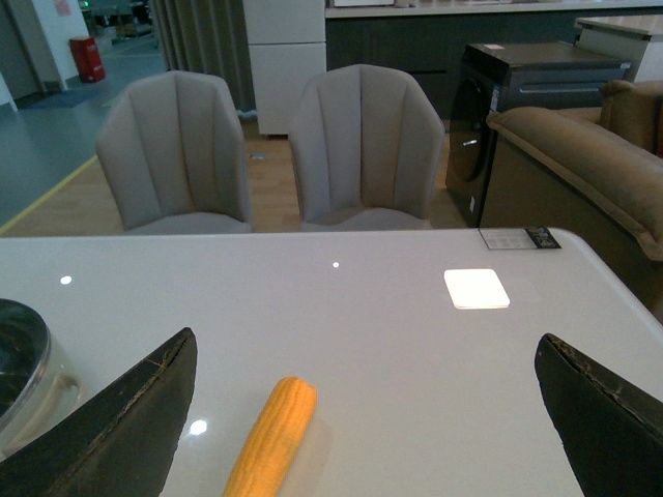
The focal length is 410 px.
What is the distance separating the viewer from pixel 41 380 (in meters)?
0.357

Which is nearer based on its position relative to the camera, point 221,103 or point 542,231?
point 542,231

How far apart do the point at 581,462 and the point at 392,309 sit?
0.556m

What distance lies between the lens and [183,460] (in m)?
0.421

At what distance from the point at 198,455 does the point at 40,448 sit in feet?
1.362

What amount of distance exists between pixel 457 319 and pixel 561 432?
0.546 m

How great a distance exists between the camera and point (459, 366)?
538mm

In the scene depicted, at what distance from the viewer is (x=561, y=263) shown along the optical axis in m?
0.734

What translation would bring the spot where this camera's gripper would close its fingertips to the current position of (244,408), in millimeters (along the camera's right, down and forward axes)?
(-108, 157, 375)

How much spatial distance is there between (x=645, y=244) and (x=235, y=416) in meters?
1.036

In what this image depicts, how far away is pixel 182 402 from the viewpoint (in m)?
0.091

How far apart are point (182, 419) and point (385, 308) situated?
562mm

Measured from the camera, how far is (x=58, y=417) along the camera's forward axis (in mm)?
365

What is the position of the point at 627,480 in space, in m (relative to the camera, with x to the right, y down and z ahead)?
(0.053, 0.041, 0.074)

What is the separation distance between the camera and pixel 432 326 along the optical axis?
0.603 m

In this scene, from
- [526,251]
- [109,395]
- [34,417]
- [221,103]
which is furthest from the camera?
[221,103]

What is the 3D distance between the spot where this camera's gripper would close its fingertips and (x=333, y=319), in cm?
52.4

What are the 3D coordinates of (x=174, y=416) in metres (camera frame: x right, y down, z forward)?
(-0.033, 0.035, 0.087)

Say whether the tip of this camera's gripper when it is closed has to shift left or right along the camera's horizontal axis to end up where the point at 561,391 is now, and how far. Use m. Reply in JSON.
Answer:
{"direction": "right", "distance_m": 0.042}

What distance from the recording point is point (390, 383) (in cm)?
51.1

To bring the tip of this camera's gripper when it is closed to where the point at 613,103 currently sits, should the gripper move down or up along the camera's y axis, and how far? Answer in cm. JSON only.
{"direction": "up", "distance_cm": 58.2}

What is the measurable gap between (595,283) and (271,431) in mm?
590

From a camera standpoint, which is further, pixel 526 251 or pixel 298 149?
pixel 298 149

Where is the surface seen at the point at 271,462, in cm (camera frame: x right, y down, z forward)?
(-5.5, 19.1, 37.4)

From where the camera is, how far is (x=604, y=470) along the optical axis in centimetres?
7.9

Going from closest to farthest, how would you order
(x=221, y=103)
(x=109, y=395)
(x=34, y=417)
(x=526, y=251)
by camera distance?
(x=109, y=395), (x=34, y=417), (x=526, y=251), (x=221, y=103)

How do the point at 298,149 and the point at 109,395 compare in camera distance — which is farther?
the point at 298,149
